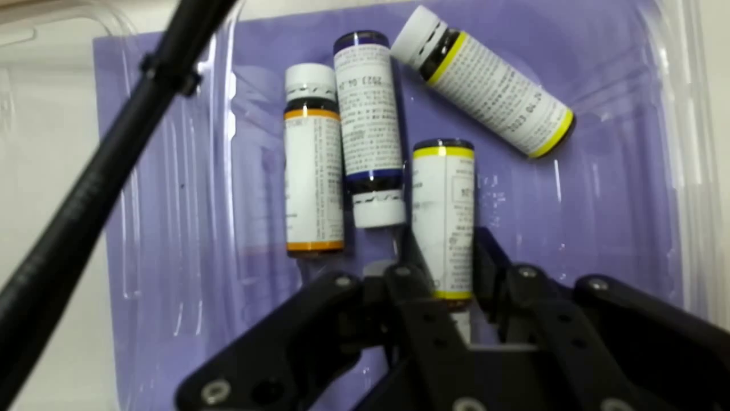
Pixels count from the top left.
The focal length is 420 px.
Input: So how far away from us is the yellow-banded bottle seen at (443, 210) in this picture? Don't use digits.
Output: sixteen centimetres
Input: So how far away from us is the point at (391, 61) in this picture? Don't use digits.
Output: nineteen centimetres
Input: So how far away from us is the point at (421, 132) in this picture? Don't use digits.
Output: nineteen centimetres
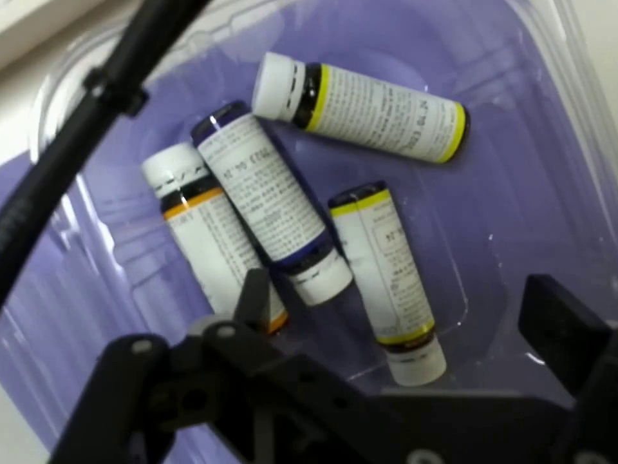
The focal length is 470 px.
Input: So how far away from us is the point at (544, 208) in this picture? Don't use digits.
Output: twenty-one centimetres
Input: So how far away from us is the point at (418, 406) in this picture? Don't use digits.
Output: nine centimetres
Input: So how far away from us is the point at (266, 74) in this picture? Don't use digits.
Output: sixteen centimetres
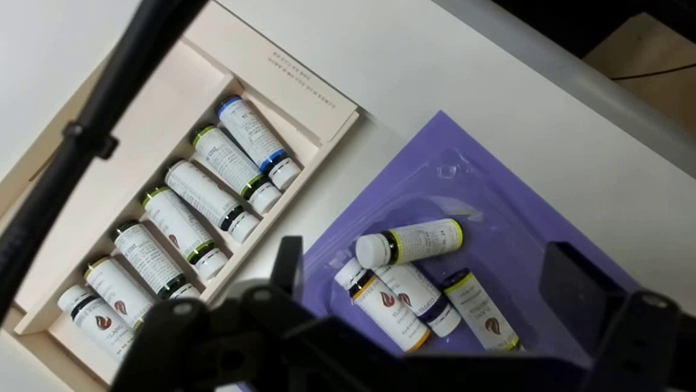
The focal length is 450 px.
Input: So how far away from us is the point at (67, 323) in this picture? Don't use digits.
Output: thirty-three centimetres
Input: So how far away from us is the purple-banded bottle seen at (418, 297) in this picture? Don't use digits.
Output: thirty-one centimetres
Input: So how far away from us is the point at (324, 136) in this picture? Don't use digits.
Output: thirty-two centimetres
